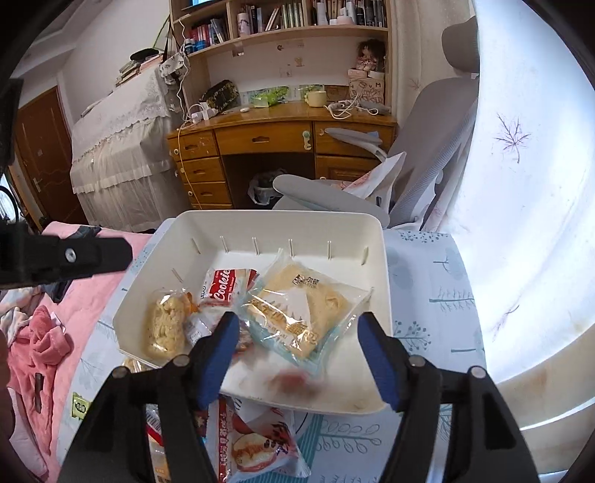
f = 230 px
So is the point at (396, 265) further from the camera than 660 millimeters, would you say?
no
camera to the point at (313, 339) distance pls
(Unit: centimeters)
24.3 centimeters
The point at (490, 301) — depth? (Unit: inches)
9.9 inches
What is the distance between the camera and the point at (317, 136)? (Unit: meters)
0.887 meters
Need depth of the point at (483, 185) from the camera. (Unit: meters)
0.259 meters
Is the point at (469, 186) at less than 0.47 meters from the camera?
yes
